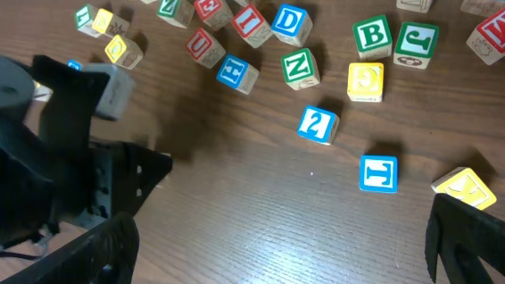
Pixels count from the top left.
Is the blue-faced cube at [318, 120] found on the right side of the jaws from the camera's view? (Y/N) Y
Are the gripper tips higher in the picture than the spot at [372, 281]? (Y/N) Y
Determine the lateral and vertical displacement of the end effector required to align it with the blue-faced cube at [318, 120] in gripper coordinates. 4.1 centimetres to the right; 3.9 centimetres down
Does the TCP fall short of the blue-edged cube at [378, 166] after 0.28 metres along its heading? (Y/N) N
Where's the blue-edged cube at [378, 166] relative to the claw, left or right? right
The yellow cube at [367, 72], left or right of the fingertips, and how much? 8.3 centimetres to the right
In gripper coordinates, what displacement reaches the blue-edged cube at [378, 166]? 8.8 centimetres to the right; 6.6 centimetres down; 13.7 centimetres forward
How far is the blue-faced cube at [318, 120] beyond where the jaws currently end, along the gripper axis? 17.5 centimetres
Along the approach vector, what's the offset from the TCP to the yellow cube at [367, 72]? 18.3 centimetres
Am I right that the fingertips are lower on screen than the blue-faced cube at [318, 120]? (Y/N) Y
